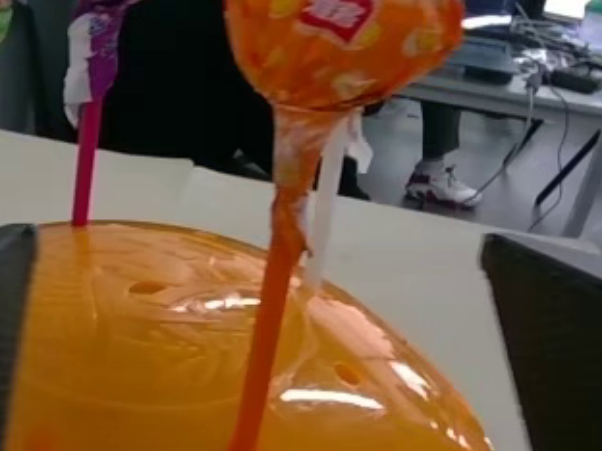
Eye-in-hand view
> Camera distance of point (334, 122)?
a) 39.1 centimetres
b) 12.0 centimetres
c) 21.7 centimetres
b
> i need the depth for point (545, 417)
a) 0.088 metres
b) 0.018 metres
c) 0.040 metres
a
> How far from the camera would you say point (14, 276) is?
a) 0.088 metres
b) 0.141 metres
a
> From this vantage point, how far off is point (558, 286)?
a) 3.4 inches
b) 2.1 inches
a
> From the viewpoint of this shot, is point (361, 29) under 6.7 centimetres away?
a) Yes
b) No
b
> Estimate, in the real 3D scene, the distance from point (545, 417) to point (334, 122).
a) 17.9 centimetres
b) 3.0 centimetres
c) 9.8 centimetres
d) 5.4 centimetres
d
